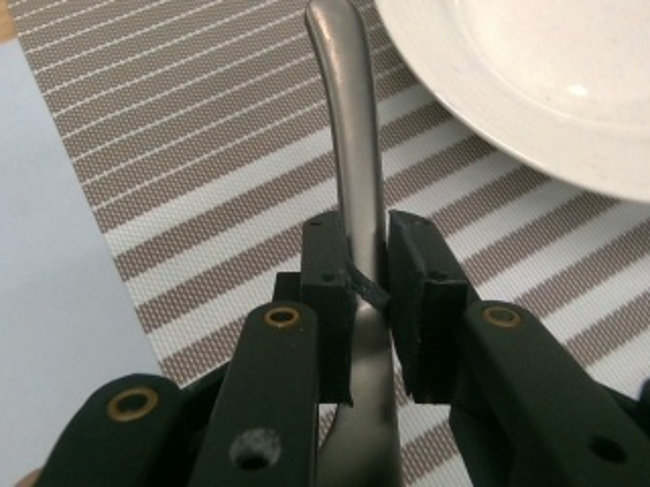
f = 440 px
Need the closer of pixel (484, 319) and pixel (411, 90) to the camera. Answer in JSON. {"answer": "pixel (484, 319)"}
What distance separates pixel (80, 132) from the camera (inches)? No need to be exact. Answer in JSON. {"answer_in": 8}
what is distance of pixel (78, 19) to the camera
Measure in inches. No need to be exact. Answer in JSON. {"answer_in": 8}
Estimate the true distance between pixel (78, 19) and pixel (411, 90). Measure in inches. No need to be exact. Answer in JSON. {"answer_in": 6}
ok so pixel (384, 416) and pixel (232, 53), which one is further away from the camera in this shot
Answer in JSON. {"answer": "pixel (232, 53)"}
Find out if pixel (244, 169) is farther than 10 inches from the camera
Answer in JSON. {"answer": false}
